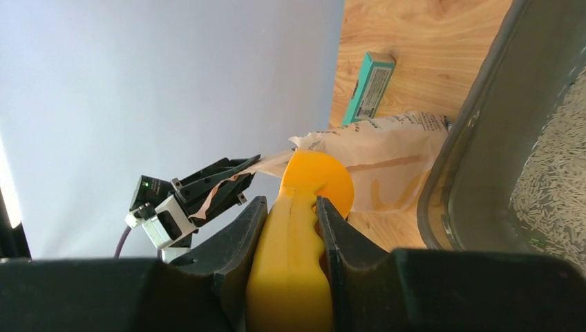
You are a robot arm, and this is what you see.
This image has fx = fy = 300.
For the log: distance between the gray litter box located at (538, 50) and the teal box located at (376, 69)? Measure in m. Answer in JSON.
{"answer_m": 0.321}

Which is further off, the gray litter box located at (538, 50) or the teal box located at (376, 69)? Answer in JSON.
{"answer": "teal box"}

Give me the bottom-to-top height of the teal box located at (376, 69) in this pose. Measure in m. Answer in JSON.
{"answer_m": 0.046}

